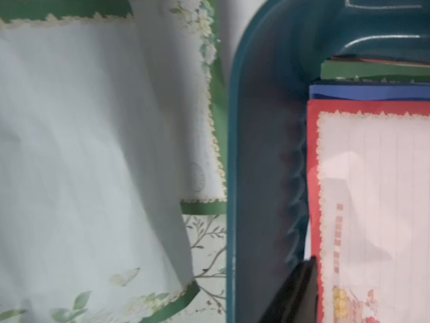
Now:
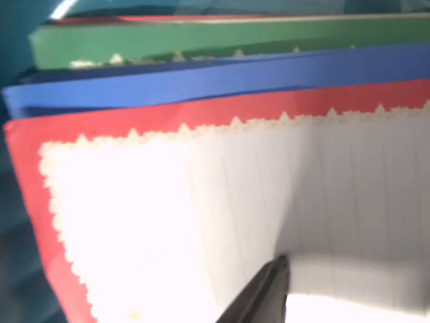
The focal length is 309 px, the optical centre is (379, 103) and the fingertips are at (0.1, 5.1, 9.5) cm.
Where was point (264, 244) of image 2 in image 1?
[409, 183]
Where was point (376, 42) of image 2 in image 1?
out of view
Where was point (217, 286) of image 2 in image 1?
[381, 201]
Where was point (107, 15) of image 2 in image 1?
[354, 57]
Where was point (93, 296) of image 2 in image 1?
[322, 192]
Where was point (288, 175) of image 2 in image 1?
[429, 146]
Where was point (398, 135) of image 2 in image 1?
out of view
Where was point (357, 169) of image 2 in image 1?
out of view
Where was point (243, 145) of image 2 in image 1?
[408, 127]
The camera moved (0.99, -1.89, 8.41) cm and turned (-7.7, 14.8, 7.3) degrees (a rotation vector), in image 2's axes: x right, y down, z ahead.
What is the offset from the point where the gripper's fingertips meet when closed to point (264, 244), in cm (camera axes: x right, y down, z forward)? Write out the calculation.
In image 1: (409, 183)
Lens distortion: small
Corrected for the turn = (409, 183) rotated by (7.7, -14.8, -7.3) degrees = (336, 141)
Shift in y = 141 - 244 = -103 px
Pixels from centre = 141 - 103 = 38 px
Depth = (focal length * move down - pixels from centre * move ahead) / shift = (309 * (-1.89) - 38 * 8.41) / (-103) = (-584.01 - 319.58) / (-103) = -903.59 / (-103) = 8.8 cm
Right of the camera ≈ -3.2 cm
Down from the camera ≈ 3.8 cm
Offset = (right, down, depth) - fingertips = (-3.2, 3.8, 8.8) - (0.1, 5.1, 9.5) = (-3.3, -1.3, -0.7) cm
Between the fingers? maybe
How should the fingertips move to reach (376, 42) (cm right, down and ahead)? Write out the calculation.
In image 1: out of view, so can't triangulate
Estimated depth ≈ 8.3 cm
Right of the camera = (x - centre x) * depth / focal length = (376 - 379) * 8.3 / 309 = -0.1 cm
Down from the camera = (y - centre y) * depth / focal length = (42 - 103) * 8.3 / 309 = -1.6 cm
Offset = (right, down, depth) - fingertips = (-0.1, -1.6, 8.3) - (0.1, 5.1, 9.5) = (-0.2, -6.7, -1.2) cm
Between the fingers? no
